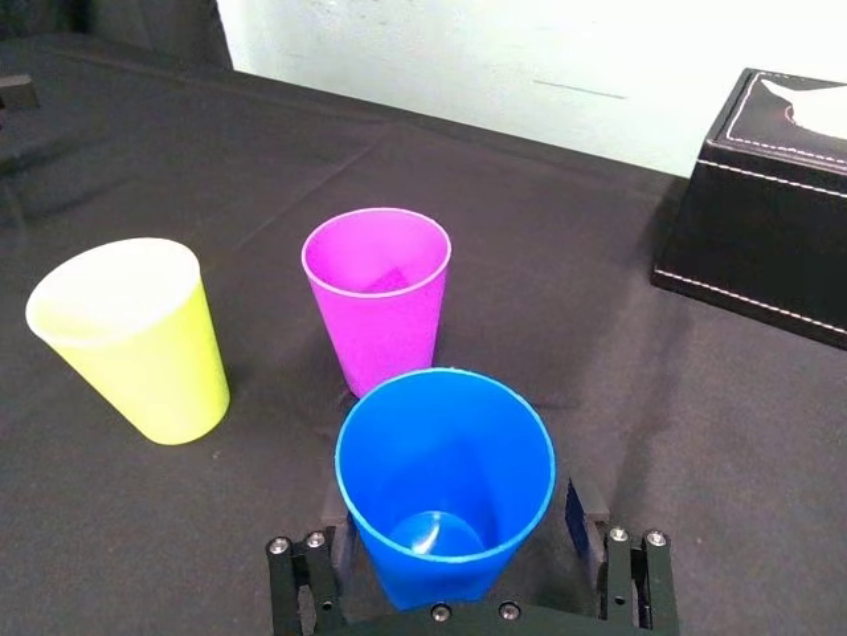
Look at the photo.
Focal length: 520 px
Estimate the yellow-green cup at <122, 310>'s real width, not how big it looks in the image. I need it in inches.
2.5 inches.
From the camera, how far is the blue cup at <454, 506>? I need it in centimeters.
20.7 centimeters.
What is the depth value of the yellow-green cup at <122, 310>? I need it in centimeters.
23.6 centimeters.
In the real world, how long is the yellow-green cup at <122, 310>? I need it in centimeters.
9.1 centimeters.
